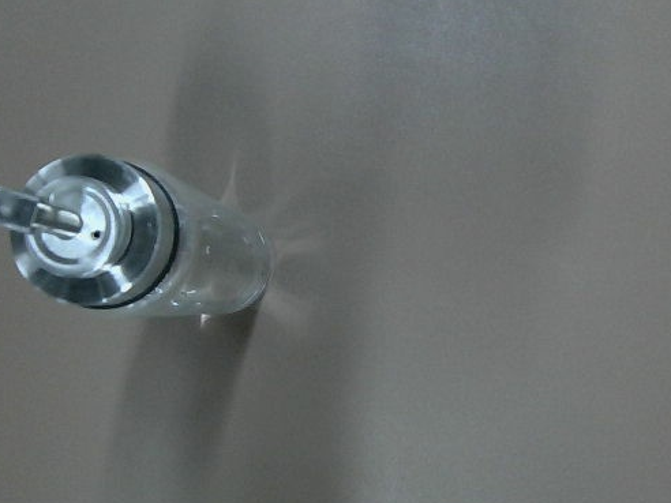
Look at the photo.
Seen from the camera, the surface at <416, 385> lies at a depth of 36.6 centimetres.
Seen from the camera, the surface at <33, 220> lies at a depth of 18.3 centimetres.
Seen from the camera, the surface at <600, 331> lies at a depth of 35.9 centimetres.
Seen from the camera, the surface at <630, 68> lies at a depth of 36.3 centimetres.
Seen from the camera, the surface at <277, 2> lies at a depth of 38.2 centimetres.
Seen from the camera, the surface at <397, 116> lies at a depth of 37.3 centimetres.
